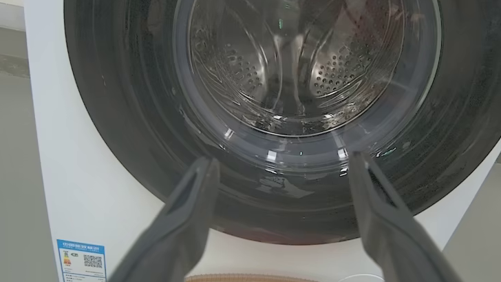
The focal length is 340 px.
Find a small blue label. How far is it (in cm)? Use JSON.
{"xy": [81, 256], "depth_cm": 46.9}
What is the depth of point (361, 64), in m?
0.403
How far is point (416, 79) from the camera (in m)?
0.387
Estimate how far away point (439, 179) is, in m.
0.399
